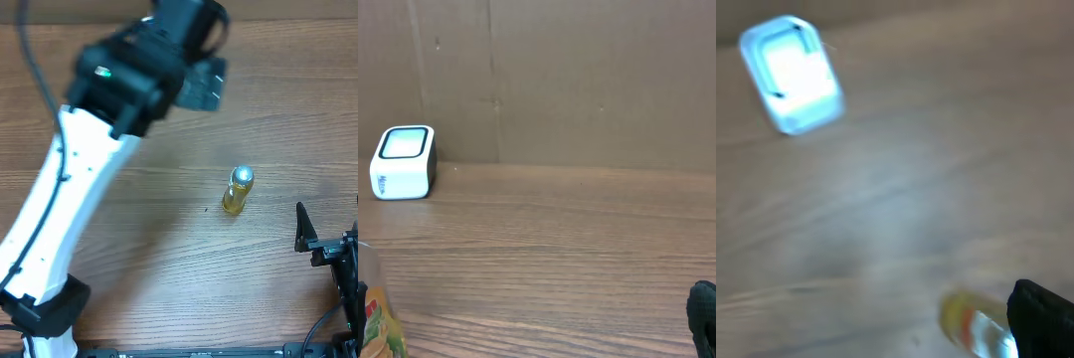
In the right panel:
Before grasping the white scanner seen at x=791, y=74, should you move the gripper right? No
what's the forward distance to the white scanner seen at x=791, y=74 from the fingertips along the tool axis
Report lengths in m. 0.355 metres
